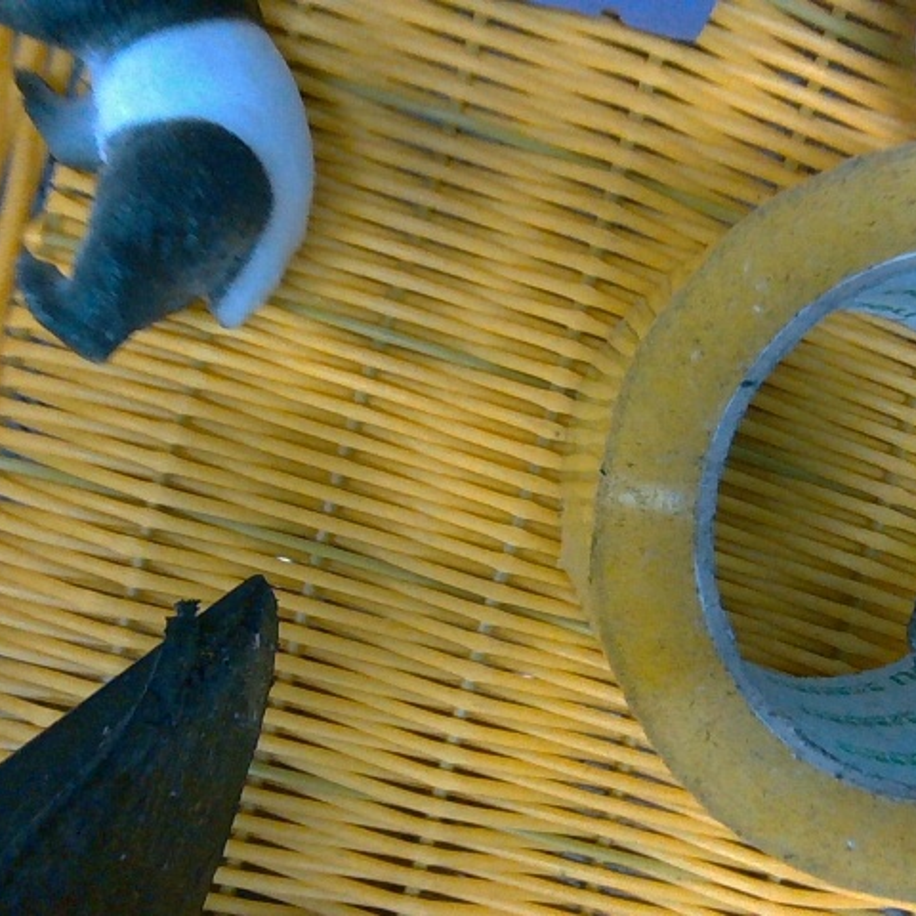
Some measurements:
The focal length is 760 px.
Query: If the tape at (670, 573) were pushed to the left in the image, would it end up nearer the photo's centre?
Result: yes
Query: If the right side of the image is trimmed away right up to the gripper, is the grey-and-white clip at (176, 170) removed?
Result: no
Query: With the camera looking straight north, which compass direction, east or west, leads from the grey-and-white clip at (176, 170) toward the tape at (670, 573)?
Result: east
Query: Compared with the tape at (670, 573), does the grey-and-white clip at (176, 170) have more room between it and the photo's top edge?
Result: no
